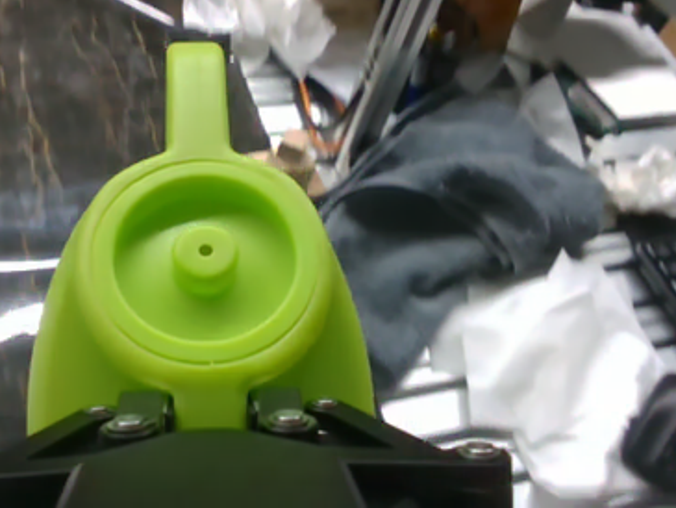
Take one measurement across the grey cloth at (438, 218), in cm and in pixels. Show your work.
Actual span ≈ 14.6 cm
Edges: (381, 141), (481, 275)
Span in pixels = √((481 − 381)² + (275 − 141)²) = 167 px
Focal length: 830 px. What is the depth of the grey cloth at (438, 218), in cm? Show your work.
Depth = focal length × actual span / span in pixels = 830 × 14.6 / 167 = 72.6 cm
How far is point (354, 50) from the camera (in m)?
0.890
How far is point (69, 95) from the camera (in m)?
0.802
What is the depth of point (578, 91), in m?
0.878
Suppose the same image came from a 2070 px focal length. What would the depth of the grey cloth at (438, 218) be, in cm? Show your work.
Depth = focal length × actual span / span in pixels = 2070 × 14.6 / 167 = 181.0 cm
